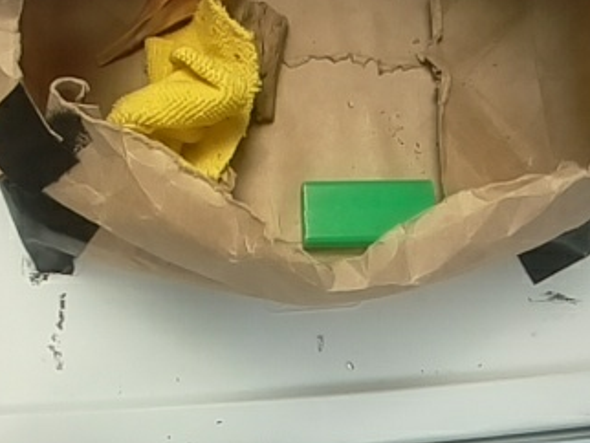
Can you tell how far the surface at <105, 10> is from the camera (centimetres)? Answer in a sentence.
Judging by eye, the surface at <105, 10> is 30.6 cm from the camera.
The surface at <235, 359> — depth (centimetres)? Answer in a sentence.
From the viewpoint of this photo, the surface at <235, 359> is 27.8 cm away.
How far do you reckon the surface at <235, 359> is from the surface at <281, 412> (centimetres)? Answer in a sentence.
Measured point to point, the surface at <235, 359> and the surface at <281, 412> are 3.3 cm apart.
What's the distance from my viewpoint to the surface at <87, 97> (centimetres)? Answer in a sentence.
Looking through the camera, the surface at <87, 97> is about 29.8 cm away.
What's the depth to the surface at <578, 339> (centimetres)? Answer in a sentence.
The estimated depth of the surface at <578, 339> from the camera is 29.1 cm.
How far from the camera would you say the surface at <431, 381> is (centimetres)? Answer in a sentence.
In camera coordinates, the surface at <431, 381> has a depth of 28.3 cm.
